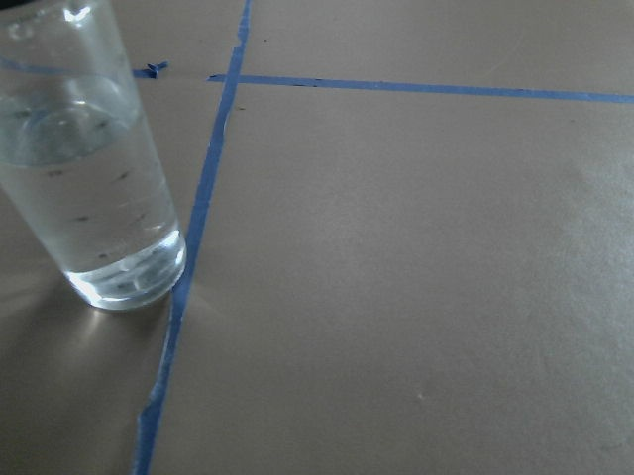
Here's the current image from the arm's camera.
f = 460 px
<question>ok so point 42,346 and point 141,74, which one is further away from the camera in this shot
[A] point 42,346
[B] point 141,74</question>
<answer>B</answer>
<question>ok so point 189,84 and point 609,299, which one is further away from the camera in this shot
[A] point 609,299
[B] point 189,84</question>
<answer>B</answer>
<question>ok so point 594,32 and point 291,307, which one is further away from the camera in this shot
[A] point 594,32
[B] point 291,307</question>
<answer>A</answer>
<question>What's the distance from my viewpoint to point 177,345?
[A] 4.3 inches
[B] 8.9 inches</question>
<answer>B</answer>
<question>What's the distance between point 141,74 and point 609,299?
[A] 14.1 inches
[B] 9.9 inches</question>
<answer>A</answer>
